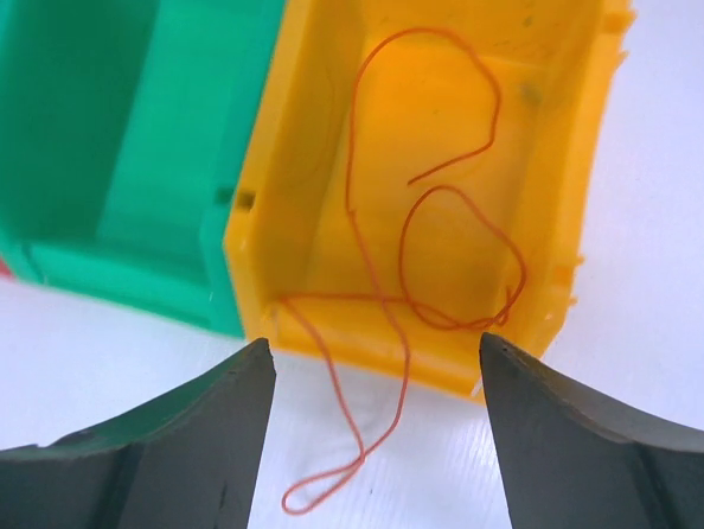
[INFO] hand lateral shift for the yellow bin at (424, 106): right: 2.4 centimetres
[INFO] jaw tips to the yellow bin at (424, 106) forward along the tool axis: 14.5 centimetres
